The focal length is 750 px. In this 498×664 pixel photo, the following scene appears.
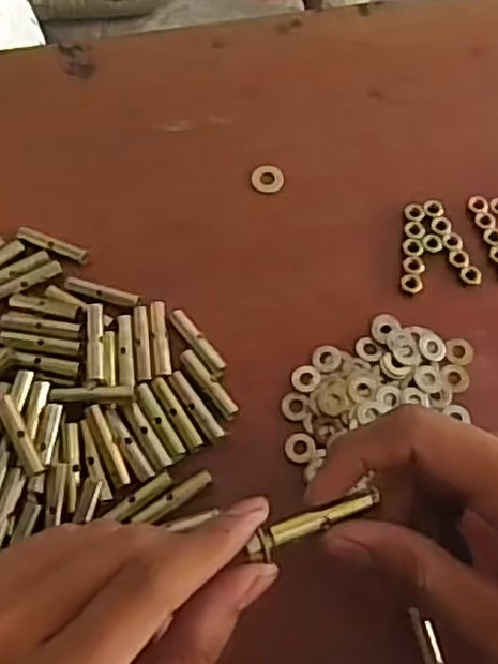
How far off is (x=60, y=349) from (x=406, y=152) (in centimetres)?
20.8

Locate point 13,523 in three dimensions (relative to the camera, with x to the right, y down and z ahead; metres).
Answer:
(-0.094, 0.075, 0.320)

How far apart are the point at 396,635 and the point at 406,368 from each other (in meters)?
0.110

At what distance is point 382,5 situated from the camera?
0.442 m

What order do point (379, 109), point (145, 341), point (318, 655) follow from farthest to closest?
1. point (379, 109)
2. point (145, 341)
3. point (318, 655)

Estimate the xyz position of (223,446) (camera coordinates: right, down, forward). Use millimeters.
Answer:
(-11, 48, 339)

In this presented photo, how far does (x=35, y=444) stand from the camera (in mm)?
328

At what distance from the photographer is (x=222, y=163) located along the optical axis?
1.314 ft

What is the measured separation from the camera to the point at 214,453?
337 millimetres

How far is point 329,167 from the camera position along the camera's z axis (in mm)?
396

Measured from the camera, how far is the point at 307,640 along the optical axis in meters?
0.323

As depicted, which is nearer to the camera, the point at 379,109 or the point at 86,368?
the point at 86,368

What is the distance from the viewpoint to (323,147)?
0.401m

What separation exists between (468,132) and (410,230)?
78 mm

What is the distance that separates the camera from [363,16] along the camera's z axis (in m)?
0.436

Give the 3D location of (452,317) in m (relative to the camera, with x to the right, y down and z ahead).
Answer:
(0.099, -0.009, 0.361)

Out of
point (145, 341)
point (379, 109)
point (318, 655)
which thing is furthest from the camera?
point (379, 109)

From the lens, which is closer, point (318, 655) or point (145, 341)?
point (318, 655)

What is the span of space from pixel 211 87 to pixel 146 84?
38 mm

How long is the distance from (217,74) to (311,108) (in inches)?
2.35

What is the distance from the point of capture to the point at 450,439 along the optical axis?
0.787 feet

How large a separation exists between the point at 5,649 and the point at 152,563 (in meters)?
0.044

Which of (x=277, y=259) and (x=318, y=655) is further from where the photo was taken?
(x=277, y=259)
